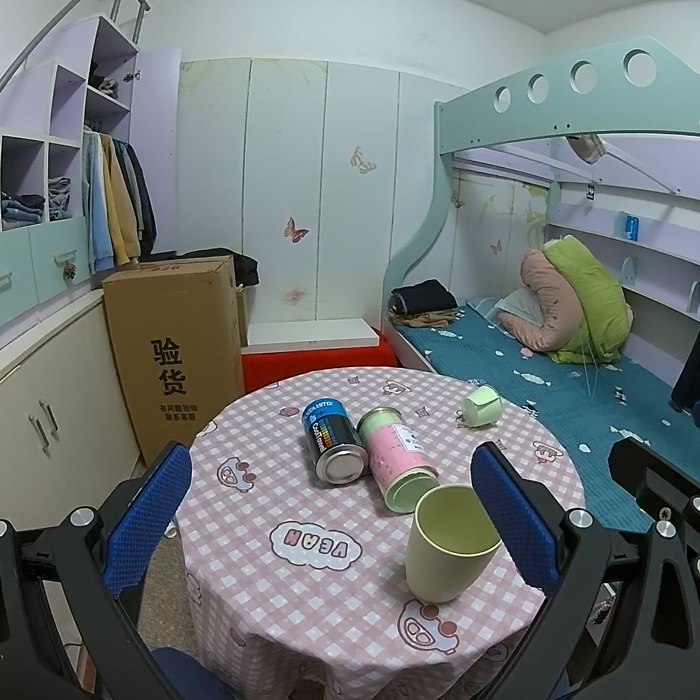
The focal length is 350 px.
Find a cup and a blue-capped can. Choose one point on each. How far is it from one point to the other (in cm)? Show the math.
Cup: pixel (437, 565), depth ≈ 22.0 cm
Blue-capped can: pixel (339, 455), depth ≈ 39.2 cm
Gap in the image plane ≈ 8.1 cm
Depth gap = 39.2 - 22.0 = 17.2 cm
Total distance = √(gap in the image plane² + depth gap²) = √(8.1² + 17.2²) = 19.0 cm
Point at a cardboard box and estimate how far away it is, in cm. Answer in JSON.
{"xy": [172, 314], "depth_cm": 108.3}
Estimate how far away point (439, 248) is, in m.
1.904
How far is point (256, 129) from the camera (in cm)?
150.0
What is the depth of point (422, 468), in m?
0.355
